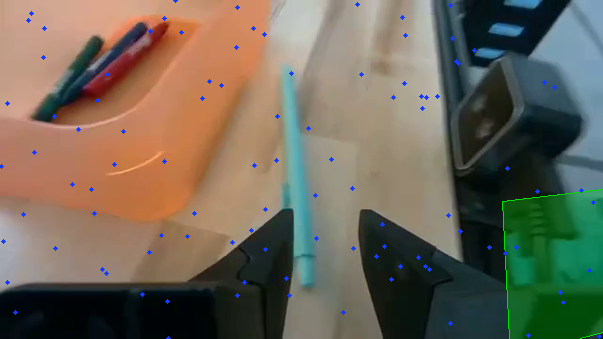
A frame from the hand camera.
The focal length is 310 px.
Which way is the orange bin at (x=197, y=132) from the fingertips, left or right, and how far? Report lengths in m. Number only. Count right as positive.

-0.060

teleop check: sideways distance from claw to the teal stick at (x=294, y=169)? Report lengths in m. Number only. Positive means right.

-0.015

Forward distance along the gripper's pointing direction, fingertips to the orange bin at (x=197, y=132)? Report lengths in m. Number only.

0.045

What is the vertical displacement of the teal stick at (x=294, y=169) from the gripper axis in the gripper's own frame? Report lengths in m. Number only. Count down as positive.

-0.004

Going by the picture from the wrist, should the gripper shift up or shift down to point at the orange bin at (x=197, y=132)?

up

